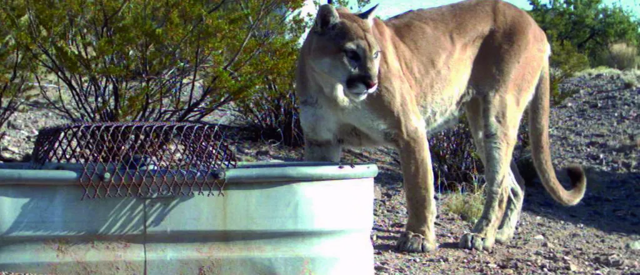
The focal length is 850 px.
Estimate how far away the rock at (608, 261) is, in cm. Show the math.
Edge pixels: (593, 260), (624, 260)
Real size ≈ 21.3 cm
Size in the image = 624 - 593 = 31 px
Depth = focal length * real size / size in the image = 850 * 21.3 / 31 = 584.0 cm
